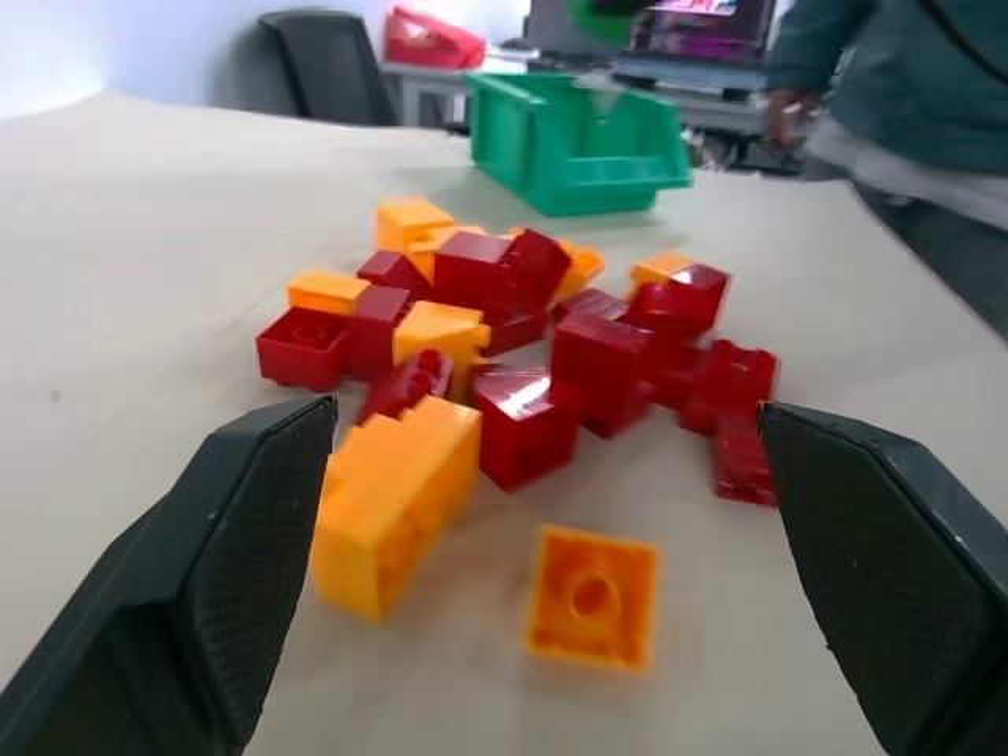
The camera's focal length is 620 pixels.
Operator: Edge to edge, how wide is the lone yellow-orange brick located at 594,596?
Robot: approximately 2.9 centimetres
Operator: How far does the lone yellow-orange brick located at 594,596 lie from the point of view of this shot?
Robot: approximately 15.1 centimetres
